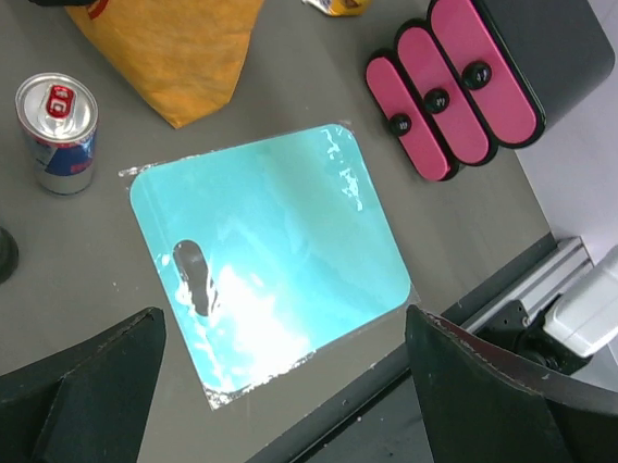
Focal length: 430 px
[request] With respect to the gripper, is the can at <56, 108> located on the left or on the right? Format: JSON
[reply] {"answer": "left"}
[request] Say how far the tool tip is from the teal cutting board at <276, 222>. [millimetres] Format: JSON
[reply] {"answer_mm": 356}
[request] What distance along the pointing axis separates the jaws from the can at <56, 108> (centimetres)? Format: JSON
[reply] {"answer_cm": 18.7}
